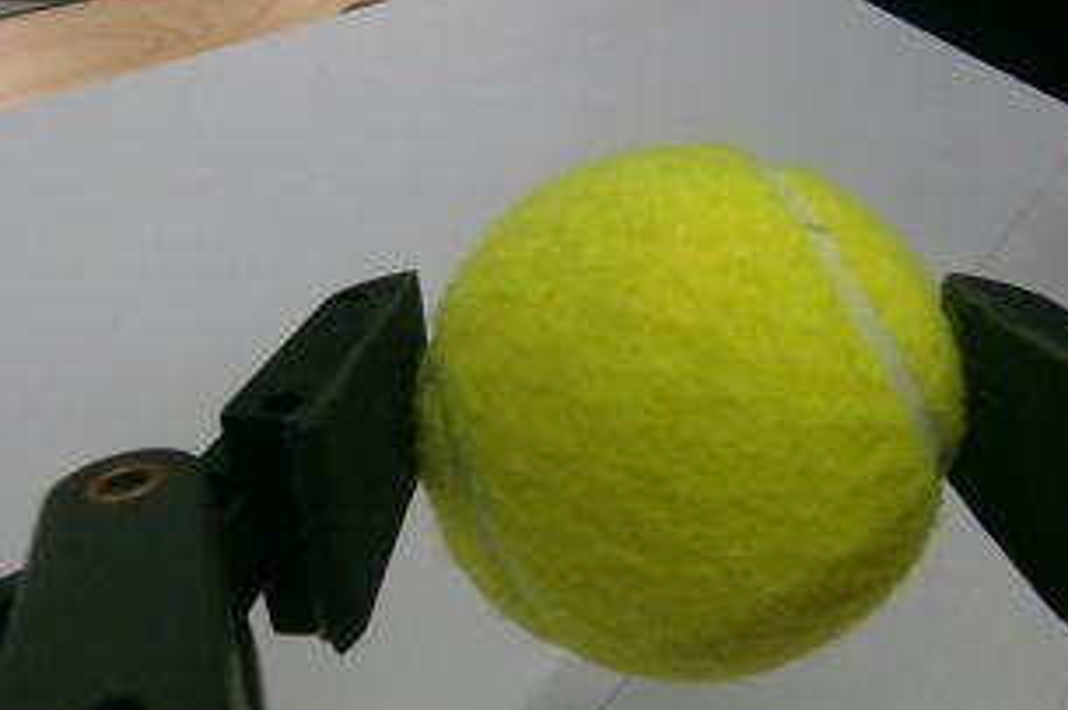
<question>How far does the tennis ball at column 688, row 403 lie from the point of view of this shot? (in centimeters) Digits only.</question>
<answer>7.8</answer>
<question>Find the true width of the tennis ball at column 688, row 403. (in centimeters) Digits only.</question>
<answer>6.4</answer>
